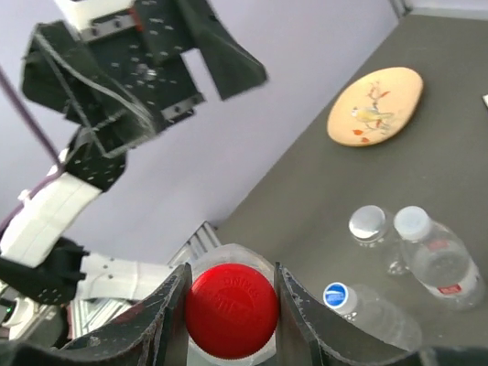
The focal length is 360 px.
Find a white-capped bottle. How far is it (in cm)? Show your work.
Position in the image: (439, 260)
Opposite edges: (417, 279), (458, 238)
Span in the image = √((458 - 417)² + (279 - 238)²) = 58 px
True span ≈ 6.4 cm
Distance = focal length · true span / span in the image = 360 · 6.4 / 58 = 39.7 cm
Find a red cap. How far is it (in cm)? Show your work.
Position in the image: (231, 302)
Opposite edges: (231, 263), (231, 359)
Span in the image = 359 - 263 = 96 px
True span ≈ 3.0 cm
Distance = focal length · true span / span in the image = 360 · 3.0 / 96 = 11.2 cm
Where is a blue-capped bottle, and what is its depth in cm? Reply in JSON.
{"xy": [359, 304], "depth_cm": 39.5}
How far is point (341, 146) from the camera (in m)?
0.78
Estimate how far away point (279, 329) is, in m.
0.12
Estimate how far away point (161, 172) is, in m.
0.84
